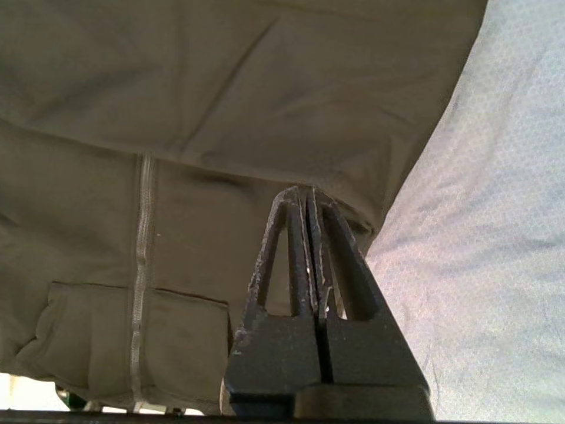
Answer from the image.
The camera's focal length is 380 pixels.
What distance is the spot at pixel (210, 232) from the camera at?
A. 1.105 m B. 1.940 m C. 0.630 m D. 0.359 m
D
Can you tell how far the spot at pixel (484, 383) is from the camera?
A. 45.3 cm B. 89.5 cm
A
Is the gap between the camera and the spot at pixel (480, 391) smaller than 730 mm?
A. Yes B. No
A
